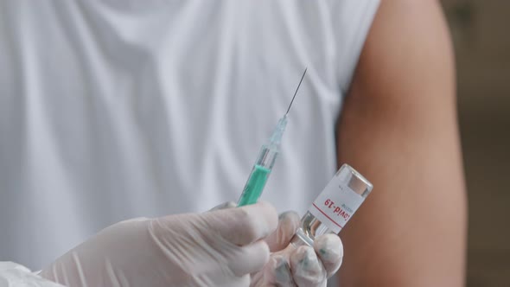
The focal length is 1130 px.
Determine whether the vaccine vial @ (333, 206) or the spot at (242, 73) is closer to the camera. the vaccine vial @ (333, 206)
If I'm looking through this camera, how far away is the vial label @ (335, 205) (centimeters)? roughly 60.6cm
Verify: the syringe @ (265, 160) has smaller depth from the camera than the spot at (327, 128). yes
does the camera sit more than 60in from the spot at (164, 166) no
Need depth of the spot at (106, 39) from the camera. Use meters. roughly 0.707m
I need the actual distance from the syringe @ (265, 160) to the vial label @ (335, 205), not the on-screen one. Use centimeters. roughly 4.5cm
